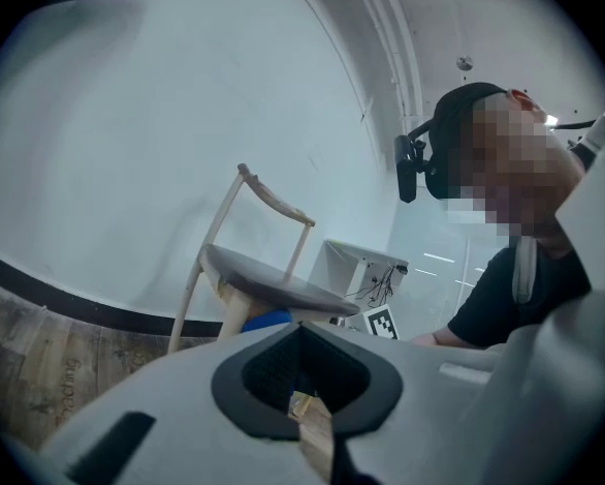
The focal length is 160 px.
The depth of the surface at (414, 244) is 194 cm.
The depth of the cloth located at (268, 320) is 19 cm.
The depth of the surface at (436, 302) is 155 cm.
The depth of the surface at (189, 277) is 39 cm.
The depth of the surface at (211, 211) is 53 cm.
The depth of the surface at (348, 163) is 129 cm.
